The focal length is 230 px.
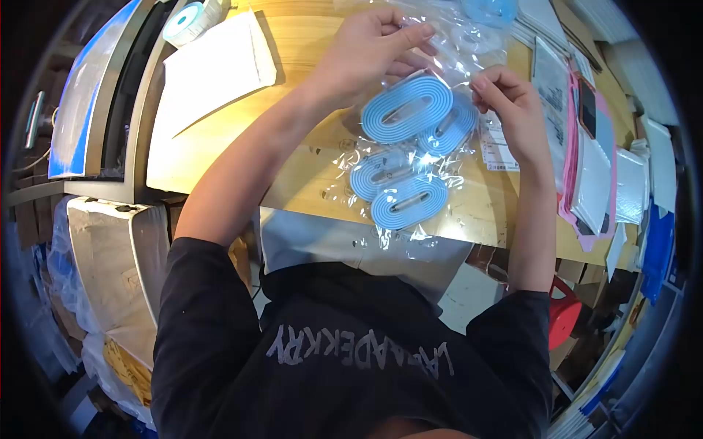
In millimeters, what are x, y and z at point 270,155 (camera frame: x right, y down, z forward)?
(-78, -64, 204)

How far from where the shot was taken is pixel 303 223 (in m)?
0.432

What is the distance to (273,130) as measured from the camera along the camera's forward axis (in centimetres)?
18.7

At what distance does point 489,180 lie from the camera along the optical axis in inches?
11.15

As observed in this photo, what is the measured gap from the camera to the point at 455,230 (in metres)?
0.297

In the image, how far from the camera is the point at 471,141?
0.909ft

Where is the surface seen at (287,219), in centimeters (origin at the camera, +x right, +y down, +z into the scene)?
(-12.4, -0.4, 43.3)

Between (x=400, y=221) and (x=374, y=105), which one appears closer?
(x=374, y=105)

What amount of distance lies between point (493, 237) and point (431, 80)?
24.8 centimetres

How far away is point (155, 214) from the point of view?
364 millimetres

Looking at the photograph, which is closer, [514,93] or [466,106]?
[514,93]

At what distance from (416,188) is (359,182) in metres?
0.071

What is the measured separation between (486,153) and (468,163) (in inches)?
1.53

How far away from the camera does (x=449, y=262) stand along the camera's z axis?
0.449 meters

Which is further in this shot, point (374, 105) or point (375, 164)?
point (375, 164)

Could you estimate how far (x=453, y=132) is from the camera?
9.62 inches

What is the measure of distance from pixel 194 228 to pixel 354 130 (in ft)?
0.758

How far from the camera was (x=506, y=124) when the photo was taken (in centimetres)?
17.6

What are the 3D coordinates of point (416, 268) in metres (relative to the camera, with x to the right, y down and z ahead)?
(0.135, 0.096, 0.438)

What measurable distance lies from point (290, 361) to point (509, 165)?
15.54 inches

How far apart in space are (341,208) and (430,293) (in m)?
0.302
